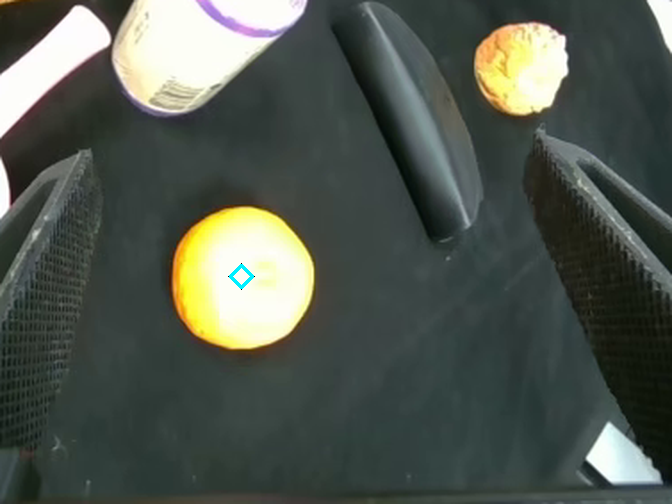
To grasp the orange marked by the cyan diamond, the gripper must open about 74 millimeters.
